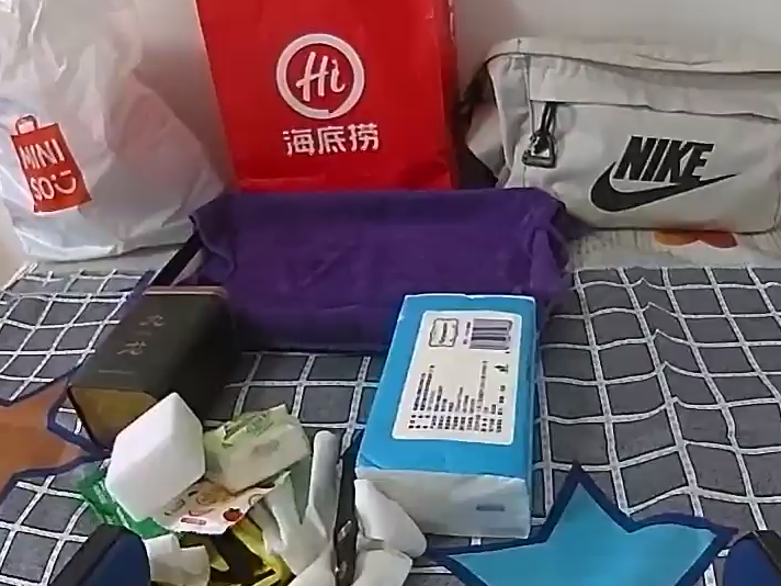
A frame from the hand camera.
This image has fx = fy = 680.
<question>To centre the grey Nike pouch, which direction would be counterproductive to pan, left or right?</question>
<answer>Left</answer>
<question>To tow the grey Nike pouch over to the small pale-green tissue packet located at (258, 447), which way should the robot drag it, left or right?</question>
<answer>Left</answer>
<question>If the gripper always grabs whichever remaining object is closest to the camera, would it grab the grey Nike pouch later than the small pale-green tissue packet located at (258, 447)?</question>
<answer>Yes</answer>
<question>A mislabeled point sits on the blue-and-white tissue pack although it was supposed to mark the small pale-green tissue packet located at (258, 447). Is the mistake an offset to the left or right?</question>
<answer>Right</answer>
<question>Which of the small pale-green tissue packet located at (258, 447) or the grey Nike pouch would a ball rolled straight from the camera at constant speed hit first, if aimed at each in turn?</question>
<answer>The small pale-green tissue packet</answer>
